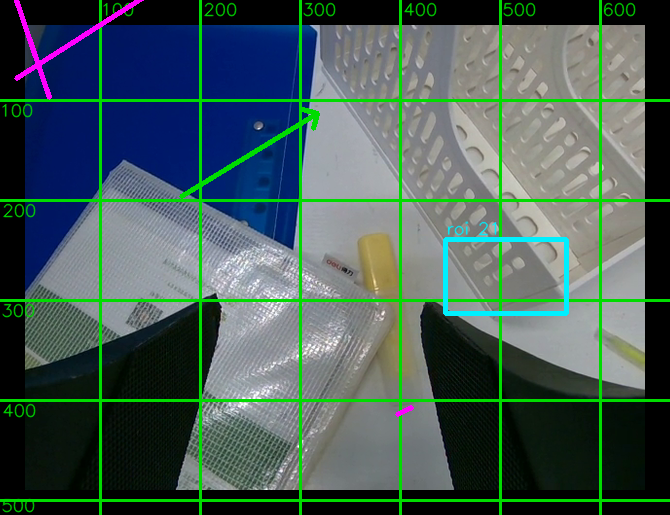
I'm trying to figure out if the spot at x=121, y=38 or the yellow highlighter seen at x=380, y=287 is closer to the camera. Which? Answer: yellow highlighter seen at x=380, y=287
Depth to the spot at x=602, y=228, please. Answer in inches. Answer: 9.9
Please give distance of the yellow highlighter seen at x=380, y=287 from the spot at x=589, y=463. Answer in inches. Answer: 8.2
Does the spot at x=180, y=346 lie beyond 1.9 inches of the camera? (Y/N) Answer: Y
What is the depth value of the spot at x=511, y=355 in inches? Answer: 3.6
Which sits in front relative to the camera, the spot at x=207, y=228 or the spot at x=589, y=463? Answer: spot at x=589, y=463
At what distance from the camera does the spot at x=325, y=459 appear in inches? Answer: 9.6
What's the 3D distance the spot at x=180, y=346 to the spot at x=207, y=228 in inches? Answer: 6.8
